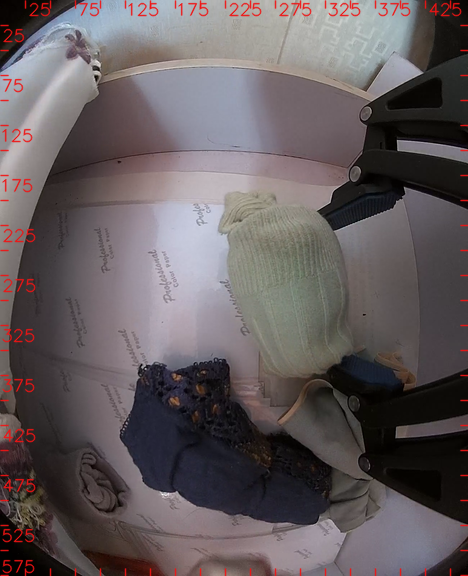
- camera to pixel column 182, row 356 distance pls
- 130 millimetres
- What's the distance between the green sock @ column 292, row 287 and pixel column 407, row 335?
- 137 millimetres
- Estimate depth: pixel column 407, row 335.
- 143 millimetres
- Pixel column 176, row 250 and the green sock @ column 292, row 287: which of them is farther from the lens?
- pixel column 176, row 250
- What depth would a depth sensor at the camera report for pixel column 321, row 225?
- 80 millimetres
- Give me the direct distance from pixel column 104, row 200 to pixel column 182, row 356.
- 137 millimetres
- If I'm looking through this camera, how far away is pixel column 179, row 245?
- 140 millimetres
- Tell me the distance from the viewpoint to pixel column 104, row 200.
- 140 millimetres
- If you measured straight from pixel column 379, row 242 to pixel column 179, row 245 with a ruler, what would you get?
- 154 millimetres
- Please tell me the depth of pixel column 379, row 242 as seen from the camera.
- 152 millimetres
